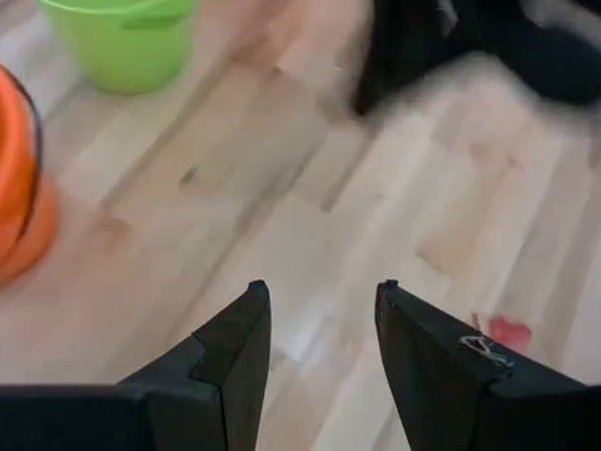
Of the two, the spot at pixel (443, 365) and the spot at pixel (213, 67), which one is farther back?

spot at pixel (213, 67)

Which of the two, the spot at pixel (586, 21) or the spot at pixel (274, 137), is further from the camera?

spot at pixel (586, 21)

Depth check: which is nearer the camera, the spot at pixel (30, 199) or the spot at pixel (115, 40)?

spot at pixel (30, 199)

What's the camera depth reading for the spot at pixel (512, 62), in mm? Digits only.

167

Find the distance between the spot at pixel (30, 199) and the spot at pixel (512, 62). Give it in mm. Digits only.

281

